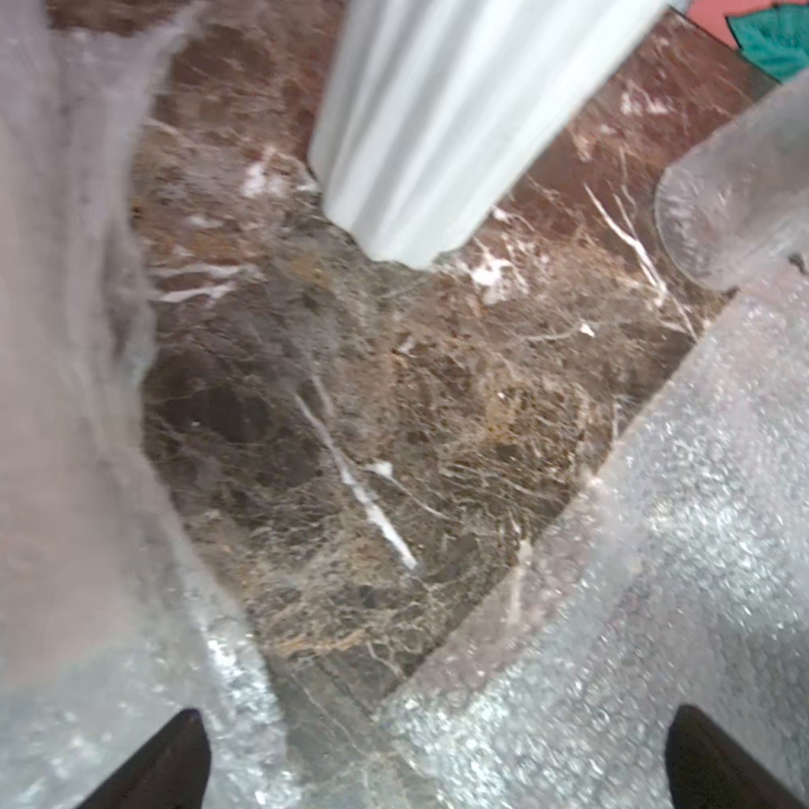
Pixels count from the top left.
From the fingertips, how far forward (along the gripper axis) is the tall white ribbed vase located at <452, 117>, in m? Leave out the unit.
0.122
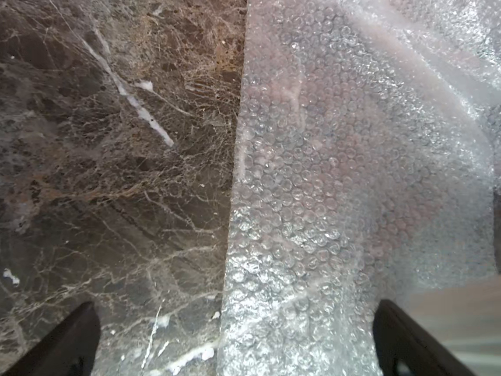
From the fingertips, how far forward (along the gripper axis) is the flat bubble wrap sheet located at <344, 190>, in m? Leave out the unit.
0.151
